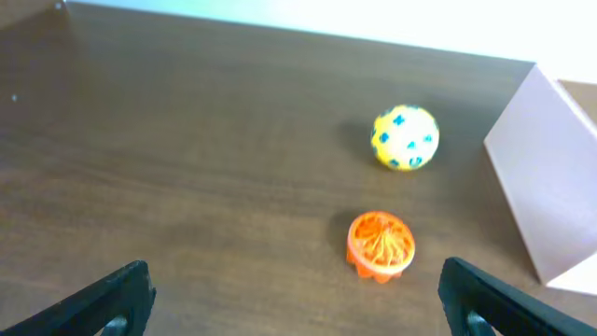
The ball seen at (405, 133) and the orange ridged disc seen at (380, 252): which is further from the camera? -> ball
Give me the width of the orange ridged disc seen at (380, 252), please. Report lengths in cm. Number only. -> 5.1
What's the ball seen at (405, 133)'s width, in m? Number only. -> 0.064
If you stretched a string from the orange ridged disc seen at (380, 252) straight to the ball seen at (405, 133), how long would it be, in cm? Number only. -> 11.7
